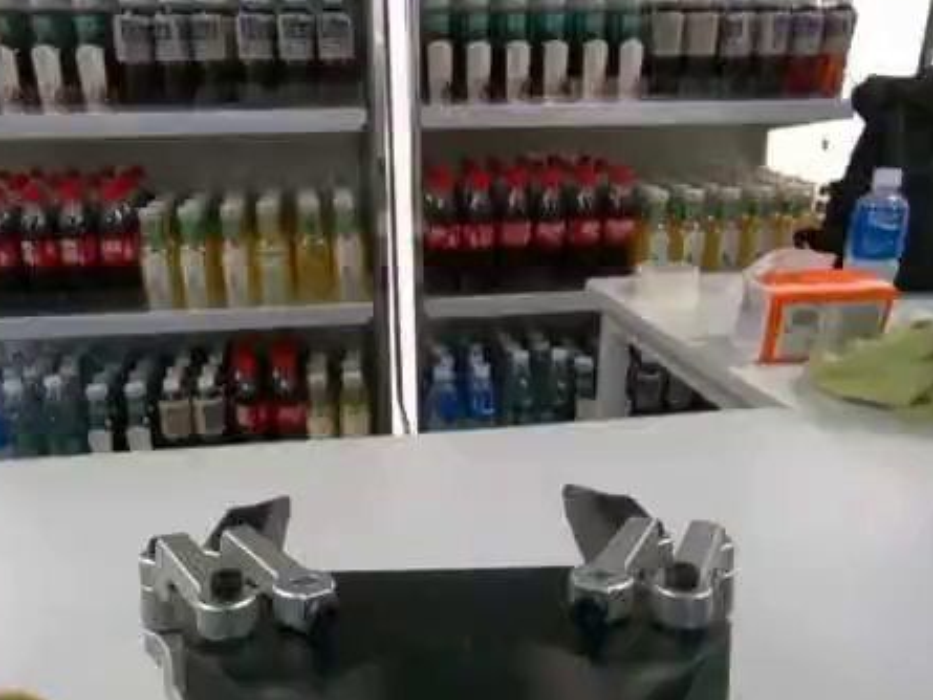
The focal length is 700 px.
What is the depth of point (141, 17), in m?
1.211
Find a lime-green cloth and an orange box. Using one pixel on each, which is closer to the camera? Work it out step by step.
Lime-green cloth: at (925, 372), depth ≈ 65.3 cm
Orange box: at (810, 309), depth ≈ 78.6 cm
Compare the depths: 65.3 < 78.6
Closer: lime-green cloth
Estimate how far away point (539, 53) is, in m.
1.305
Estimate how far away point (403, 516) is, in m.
0.500
